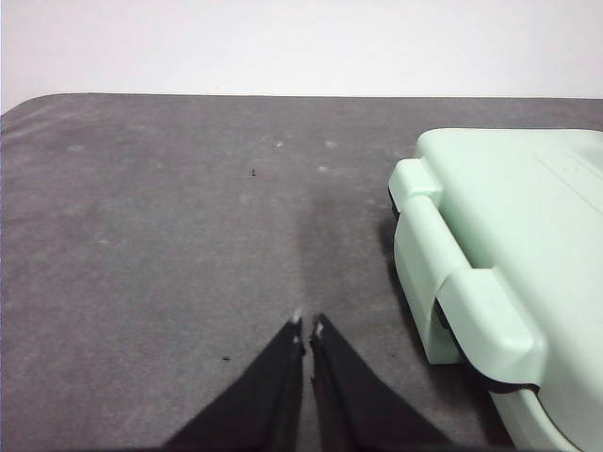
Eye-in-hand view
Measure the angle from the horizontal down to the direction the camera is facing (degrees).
34

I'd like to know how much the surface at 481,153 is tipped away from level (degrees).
1

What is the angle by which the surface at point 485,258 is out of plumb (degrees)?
15

